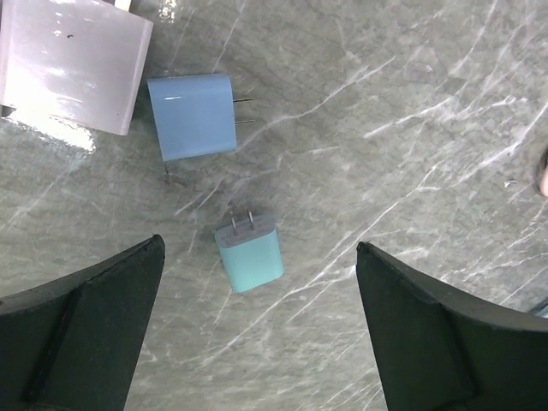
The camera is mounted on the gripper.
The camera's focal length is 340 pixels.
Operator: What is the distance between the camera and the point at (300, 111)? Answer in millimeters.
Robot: 225 mm.
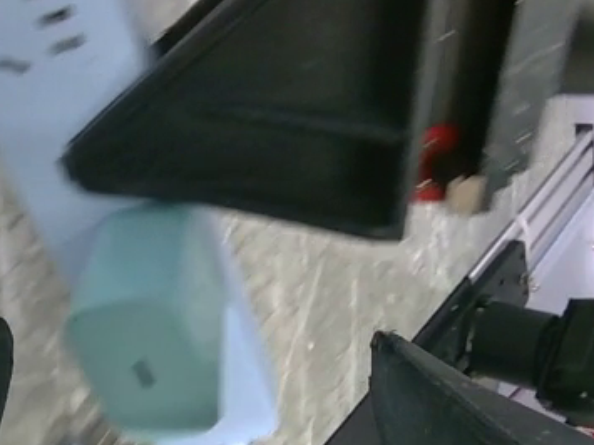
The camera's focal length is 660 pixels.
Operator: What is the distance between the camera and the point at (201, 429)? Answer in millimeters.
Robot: 143 mm.
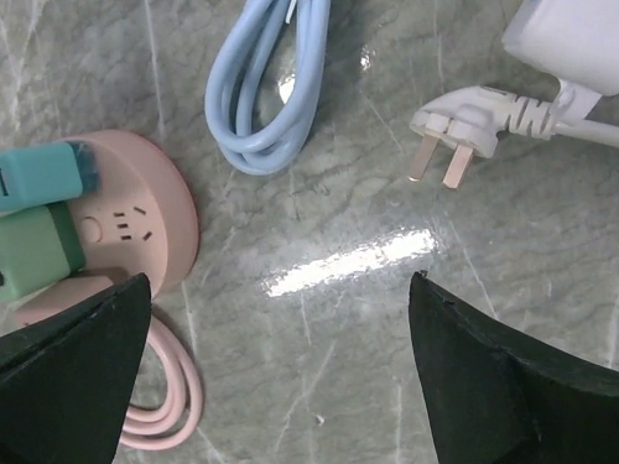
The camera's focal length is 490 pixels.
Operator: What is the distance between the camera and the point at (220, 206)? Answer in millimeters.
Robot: 258 mm.
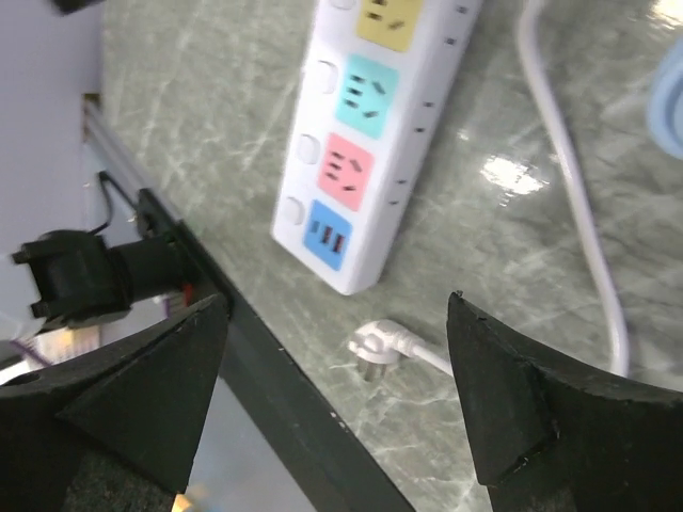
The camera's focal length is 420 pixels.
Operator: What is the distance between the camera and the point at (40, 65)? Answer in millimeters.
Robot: 520 mm.
